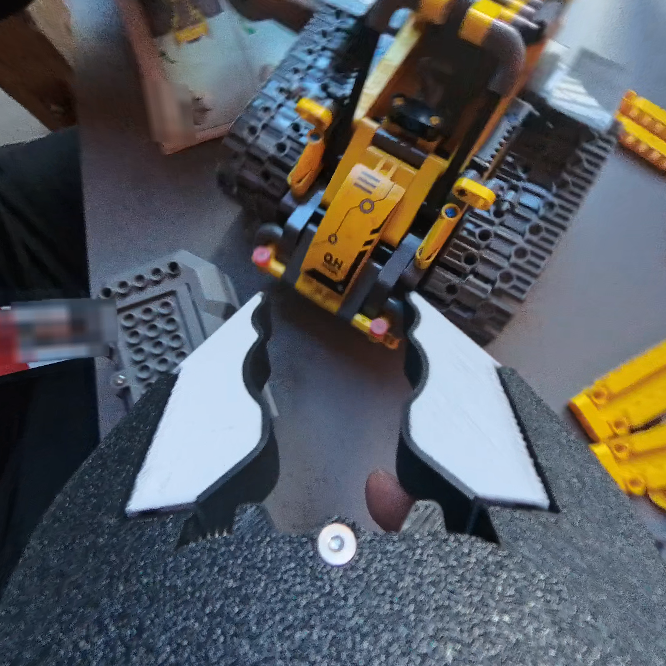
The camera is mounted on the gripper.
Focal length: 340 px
What's the camera's distance to the spot at pixel <7, 218> in centimeters? Reply in plain English. -> Close to 31.1 cm.
The spot at pixel <510, 345> — depth in centimeters? Reply in plain English. -> Roughly 17.8 cm from the viewpoint.
Work out how much farther the spot at pixel <28, 192> lies from the camera than the spot at pixel <644, 499> does. [centimeters] Reply in plain English. -> Around 15.6 cm deeper.
Give me the range from the camera to the spot at pixel <406, 63>. [centimeters] Reply in plain English. -> That's 12.8 cm.
Please tell me the depth of the spot at pixel <341, 33> as seen from the camera. [centimeters] Reply in plain English. -> Depth: 14.8 cm.
What's the depth of the spot at pixel <47, 431> in this frame in centimeters? Reply in plain English. -> 26.8 cm, roughly.
How far would I have to move to get from the spot at pixel <341, 33> to the spot at pixel <510, 345> in a straight line in centimeters? Reply in plain English. -> That's roughly 17.0 cm.
Find the real distance, not the image one, between the spot at pixel <28, 192> and the spot at pixel <644, 499>. [centimeters] Reply in plain English. -> Roughly 50.6 cm.
